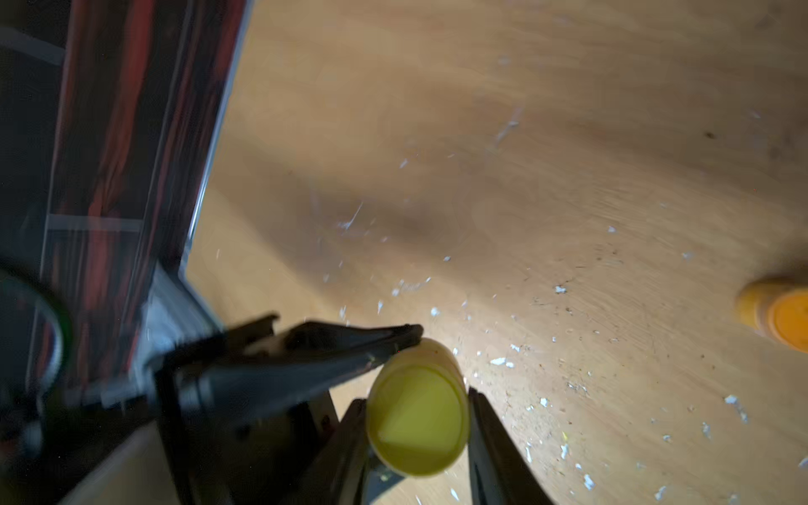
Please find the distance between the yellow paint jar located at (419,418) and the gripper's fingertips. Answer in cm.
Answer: 1.2 centimetres in a straight line.
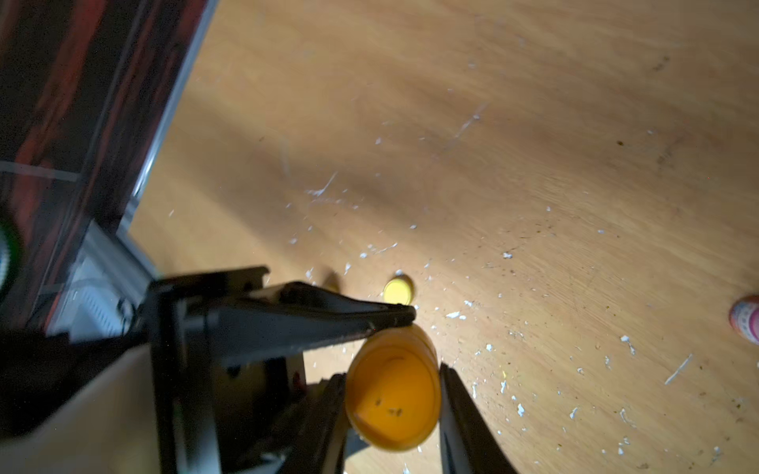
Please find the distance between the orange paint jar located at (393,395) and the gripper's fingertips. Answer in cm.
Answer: 1.2 centimetres in a straight line.
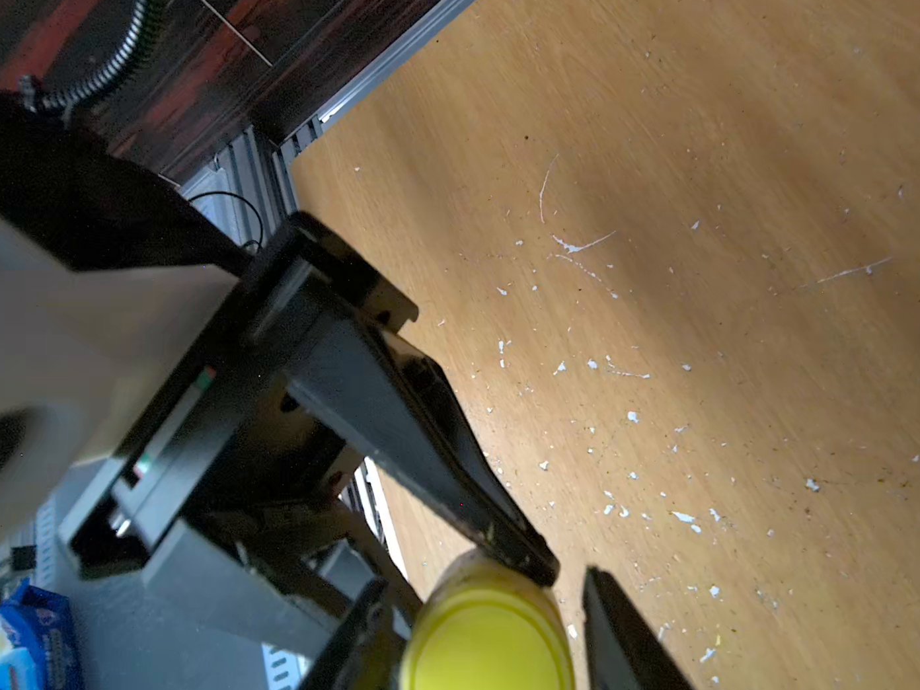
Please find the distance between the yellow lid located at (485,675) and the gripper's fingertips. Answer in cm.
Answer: 1.5 centimetres in a straight line.
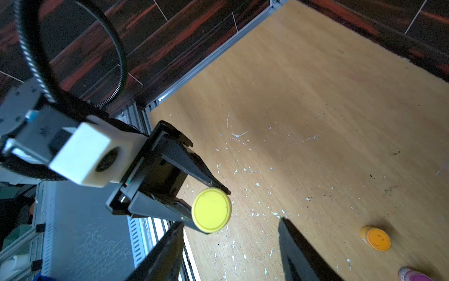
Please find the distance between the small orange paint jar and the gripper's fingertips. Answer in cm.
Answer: 33.4 centimetres in a straight line.
